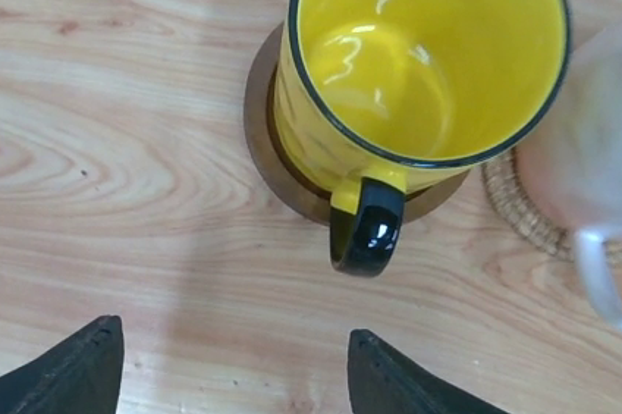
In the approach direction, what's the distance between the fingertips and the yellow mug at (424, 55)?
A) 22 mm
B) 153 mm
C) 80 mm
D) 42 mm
B) 153 mm
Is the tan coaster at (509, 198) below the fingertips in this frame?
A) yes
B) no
B) no
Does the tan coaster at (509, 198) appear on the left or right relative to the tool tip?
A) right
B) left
A) right
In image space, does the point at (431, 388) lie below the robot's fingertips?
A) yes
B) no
A) yes
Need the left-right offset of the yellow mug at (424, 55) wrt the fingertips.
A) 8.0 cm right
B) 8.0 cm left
A) 8.0 cm right
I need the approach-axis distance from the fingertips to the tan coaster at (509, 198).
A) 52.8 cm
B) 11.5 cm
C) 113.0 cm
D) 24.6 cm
B) 11.5 cm
